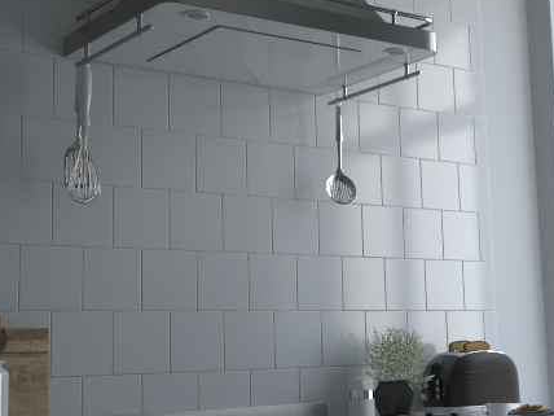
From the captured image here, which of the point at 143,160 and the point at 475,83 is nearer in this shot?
the point at 143,160

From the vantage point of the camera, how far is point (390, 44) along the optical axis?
3040 mm

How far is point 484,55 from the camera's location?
4.01 meters

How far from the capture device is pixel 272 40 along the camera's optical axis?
2.98 m

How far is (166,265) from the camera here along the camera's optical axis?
10.6ft

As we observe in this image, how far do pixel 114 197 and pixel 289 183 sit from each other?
567 mm

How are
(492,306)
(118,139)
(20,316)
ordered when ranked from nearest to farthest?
(20,316) < (118,139) < (492,306)

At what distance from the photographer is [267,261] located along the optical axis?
3.40 meters

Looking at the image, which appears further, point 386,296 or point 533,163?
point 533,163

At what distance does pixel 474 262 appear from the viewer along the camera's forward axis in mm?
3844

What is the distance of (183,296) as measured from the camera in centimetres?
323

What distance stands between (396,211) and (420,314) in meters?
0.34

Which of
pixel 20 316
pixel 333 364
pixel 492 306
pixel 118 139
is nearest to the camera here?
pixel 20 316

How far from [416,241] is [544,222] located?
598 mm

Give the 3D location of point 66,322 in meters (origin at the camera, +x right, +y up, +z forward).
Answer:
(-0.53, -0.29, 3.05)

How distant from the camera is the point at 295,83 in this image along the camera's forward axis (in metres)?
3.44

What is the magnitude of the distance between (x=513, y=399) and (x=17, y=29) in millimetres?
1820

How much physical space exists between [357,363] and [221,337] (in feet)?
1.58

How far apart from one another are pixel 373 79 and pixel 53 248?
47.7 inches

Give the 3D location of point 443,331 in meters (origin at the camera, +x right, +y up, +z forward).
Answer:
(0.54, -0.40, 3.73)

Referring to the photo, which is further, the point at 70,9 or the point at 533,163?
the point at 533,163

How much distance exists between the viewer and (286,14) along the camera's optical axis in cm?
285

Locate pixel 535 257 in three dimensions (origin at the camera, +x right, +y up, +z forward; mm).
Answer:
(915, -176, 4010)
